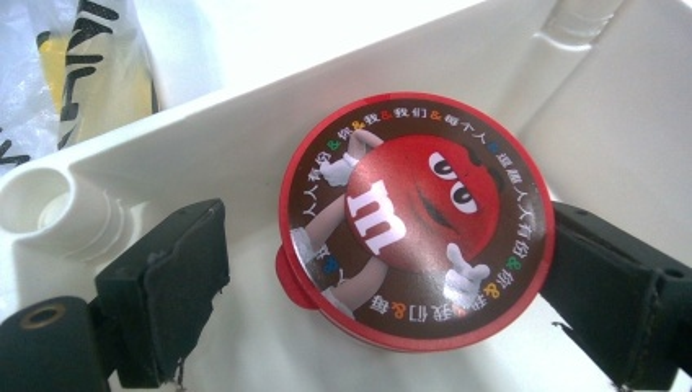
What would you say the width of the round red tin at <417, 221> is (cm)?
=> Roughly 6.1cm.
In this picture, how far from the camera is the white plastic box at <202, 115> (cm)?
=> The camera is 8.8cm from the white plastic box at <202, 115>.
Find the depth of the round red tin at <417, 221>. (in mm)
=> Roughly 79mm from the viewpoint.
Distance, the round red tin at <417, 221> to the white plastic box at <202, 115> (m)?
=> Estimated: 0.058m.
